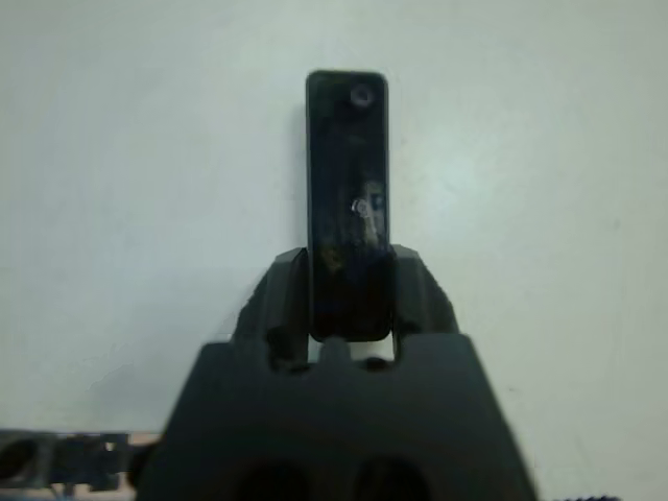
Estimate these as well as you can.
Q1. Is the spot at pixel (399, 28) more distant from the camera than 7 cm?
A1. yep

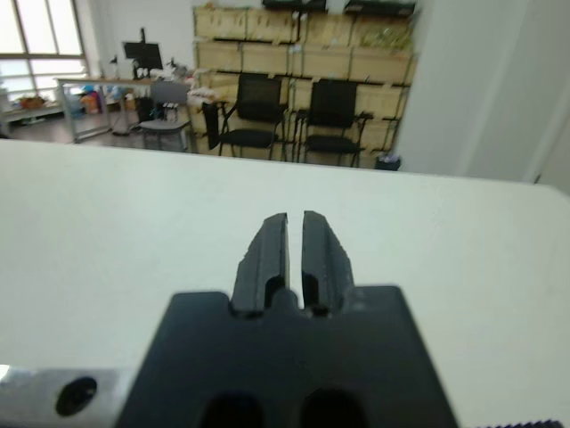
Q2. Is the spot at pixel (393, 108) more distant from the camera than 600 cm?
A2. nope

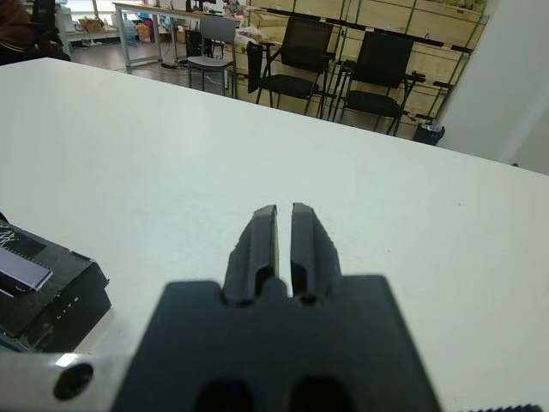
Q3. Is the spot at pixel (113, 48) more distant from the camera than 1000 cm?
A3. nope

